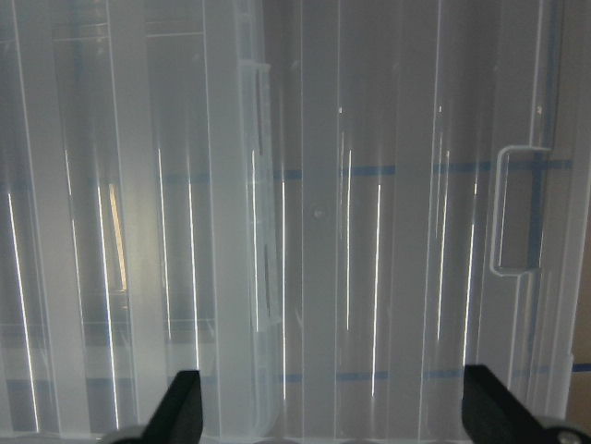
The camera's distance to the spot at column 437, row 245 comes out to 306 millimetres.
The spot at column 307, row 187 is at a depth of 299 millimetres.
The spot at column 126, row 170 is at a depth of 291 millimetres.
The spot at column 234, row 285 is at a depth of 304 millimetres.
The spot at column 141, row 105 and the spot at column 234, row 285 sit about 136 millimetres from each other.
